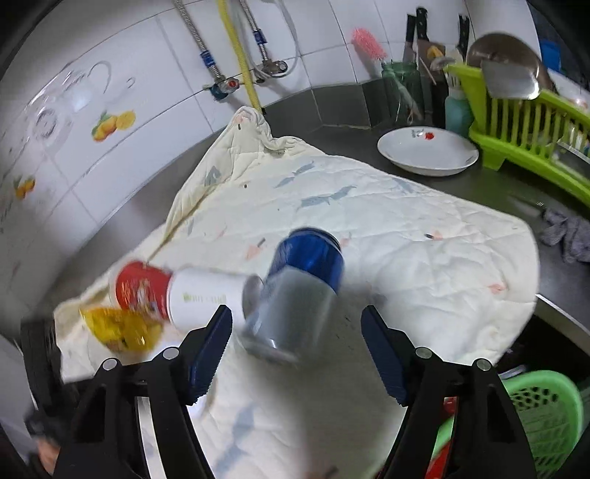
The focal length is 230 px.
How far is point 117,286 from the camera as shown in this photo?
0.225m

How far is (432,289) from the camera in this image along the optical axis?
0.179m

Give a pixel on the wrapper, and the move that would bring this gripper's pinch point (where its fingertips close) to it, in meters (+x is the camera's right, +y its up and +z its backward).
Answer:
(122, 328), offset (-0.217, -0.061, -0.083)

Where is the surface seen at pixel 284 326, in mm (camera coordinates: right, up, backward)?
(-6, -50, -143)

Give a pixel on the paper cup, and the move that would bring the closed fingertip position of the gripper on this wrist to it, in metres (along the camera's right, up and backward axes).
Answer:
(176, 290), offset (-0.114, -0.002, -0.067)

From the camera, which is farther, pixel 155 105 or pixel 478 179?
pixel 155 105

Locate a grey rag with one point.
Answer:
(568, 231)

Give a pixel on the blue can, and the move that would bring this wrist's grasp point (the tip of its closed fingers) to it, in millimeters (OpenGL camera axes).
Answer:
(295, 290), offset (0, 8, -28)

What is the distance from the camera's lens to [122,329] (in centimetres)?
21.0

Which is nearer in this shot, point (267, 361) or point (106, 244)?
point (267, 361)

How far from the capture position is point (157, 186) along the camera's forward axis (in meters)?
0.395

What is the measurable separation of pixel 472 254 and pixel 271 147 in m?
0.422

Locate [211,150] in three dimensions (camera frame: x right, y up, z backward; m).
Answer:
(-0.172, 0.209, -0.416)

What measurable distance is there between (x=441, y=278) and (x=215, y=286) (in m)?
0.210

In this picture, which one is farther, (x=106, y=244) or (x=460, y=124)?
(x=106, y=244)

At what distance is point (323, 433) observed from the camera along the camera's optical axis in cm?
13.3

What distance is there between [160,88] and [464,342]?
0.615 meters

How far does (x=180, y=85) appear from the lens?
33.8 centimetres

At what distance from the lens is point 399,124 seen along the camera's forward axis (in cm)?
46.8

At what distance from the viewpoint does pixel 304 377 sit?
170 millimetres

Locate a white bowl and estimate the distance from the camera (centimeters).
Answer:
(428, 150), 33.9 centimeters

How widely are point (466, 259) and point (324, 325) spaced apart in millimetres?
161

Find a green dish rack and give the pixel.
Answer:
[531,136]
